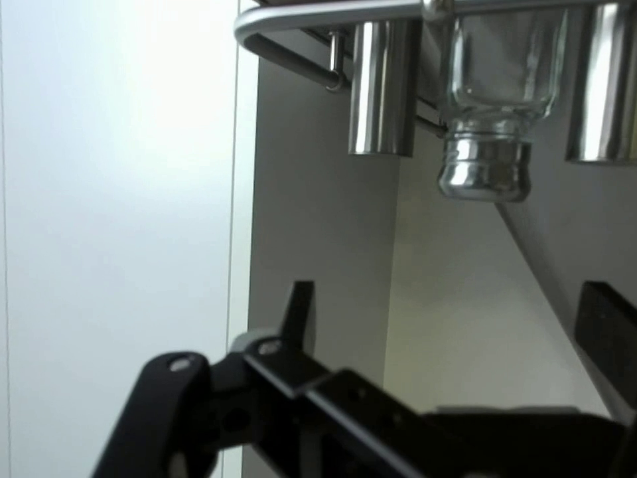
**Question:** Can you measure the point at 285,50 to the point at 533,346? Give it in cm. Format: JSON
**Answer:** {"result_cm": 49.1}

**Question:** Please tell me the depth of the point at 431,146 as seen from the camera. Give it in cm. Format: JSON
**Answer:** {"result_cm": 62.2}

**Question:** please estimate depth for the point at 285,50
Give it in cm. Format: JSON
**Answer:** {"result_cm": 25.6}

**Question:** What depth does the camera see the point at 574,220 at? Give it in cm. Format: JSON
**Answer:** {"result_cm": 26.1}

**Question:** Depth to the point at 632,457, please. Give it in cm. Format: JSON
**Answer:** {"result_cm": 7.0}

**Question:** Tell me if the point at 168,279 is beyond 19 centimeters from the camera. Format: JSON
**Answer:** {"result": true}

